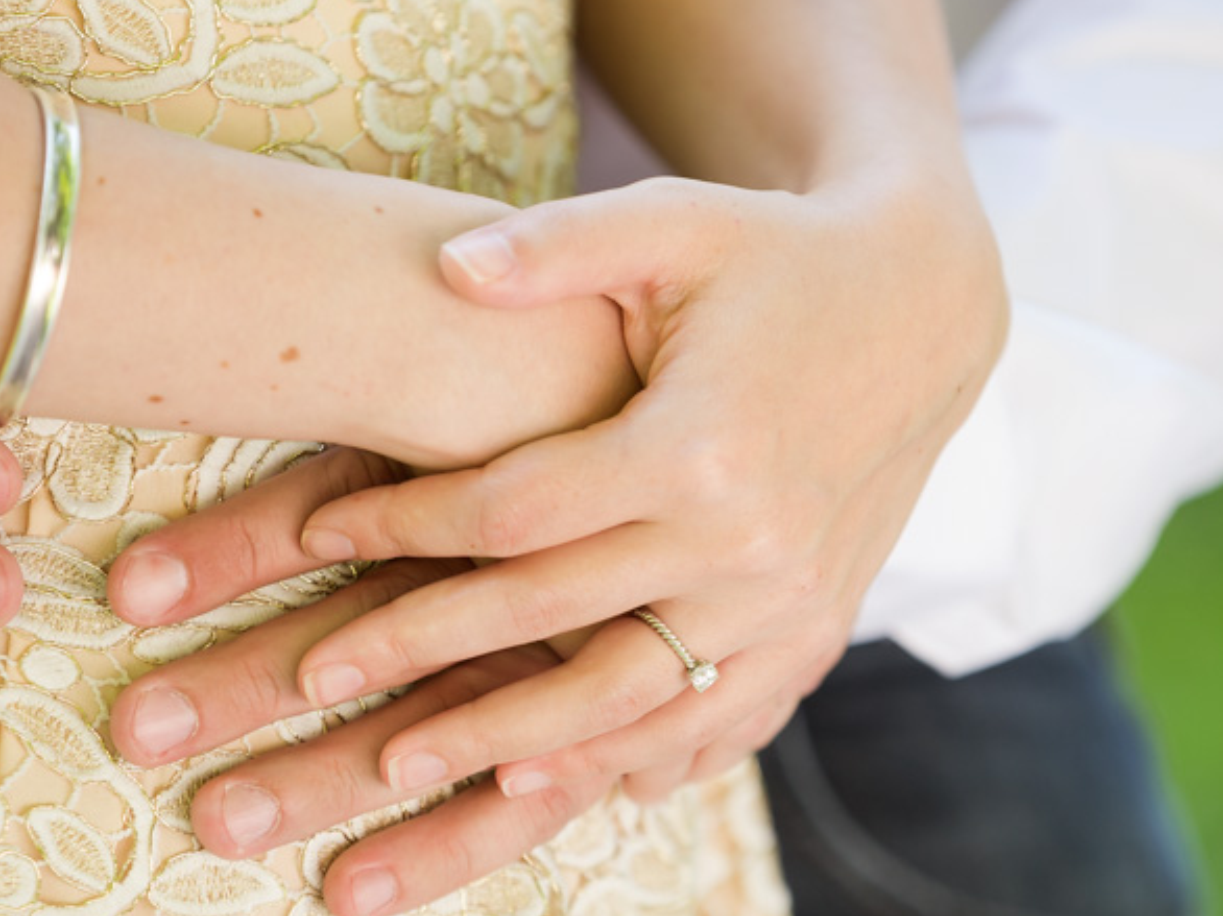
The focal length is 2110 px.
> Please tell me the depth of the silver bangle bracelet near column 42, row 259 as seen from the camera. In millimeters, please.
Approximately 400 mm.
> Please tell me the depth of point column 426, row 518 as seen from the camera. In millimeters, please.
Approximately 440 mm.
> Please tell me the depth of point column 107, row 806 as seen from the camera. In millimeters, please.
Approximately 432 mm.
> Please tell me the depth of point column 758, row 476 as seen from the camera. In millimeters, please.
Approximately 448 mm.
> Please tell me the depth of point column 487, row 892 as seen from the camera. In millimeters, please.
Approximately 466 mm.
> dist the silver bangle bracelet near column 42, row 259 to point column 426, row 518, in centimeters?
It's about 9.2 cm.
